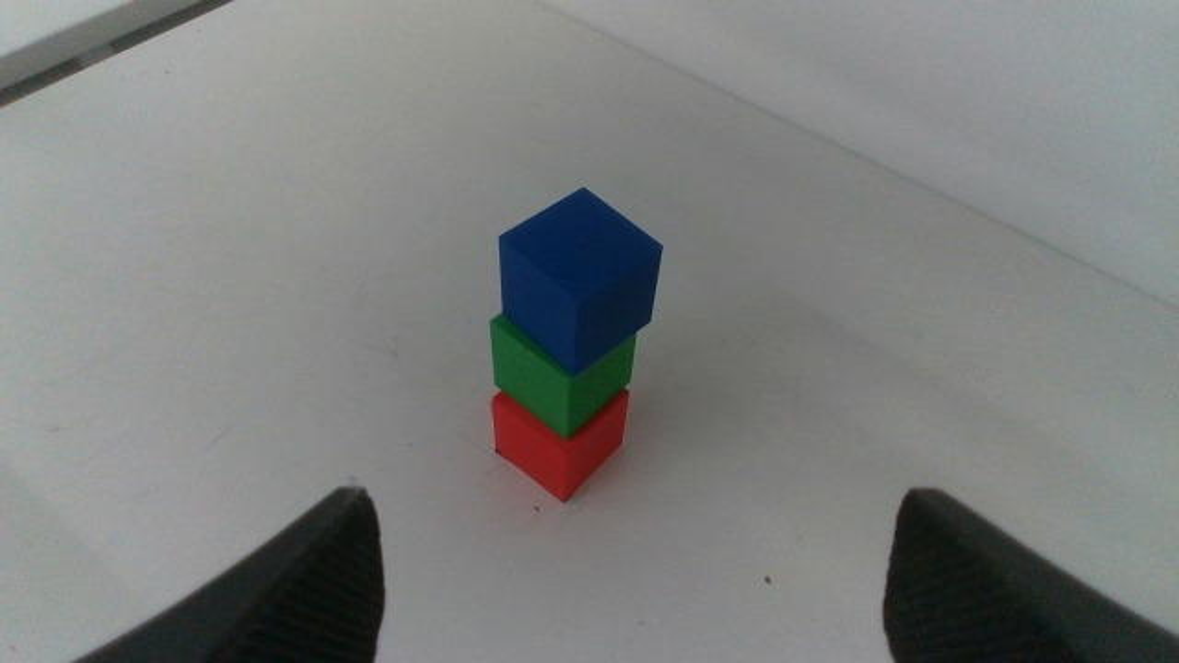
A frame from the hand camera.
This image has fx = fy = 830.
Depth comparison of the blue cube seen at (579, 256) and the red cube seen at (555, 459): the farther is the red cube.
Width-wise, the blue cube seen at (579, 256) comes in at 2.7 in.
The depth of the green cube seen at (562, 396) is 14.5 in.
